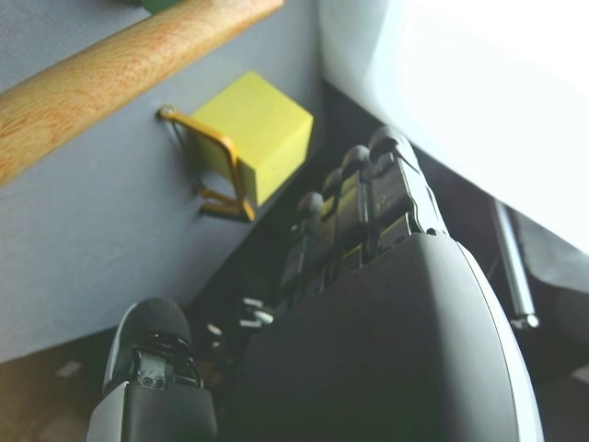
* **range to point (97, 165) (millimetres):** 284
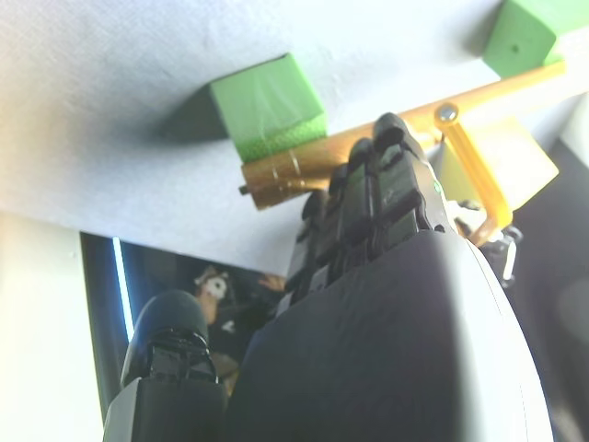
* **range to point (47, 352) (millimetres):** 402
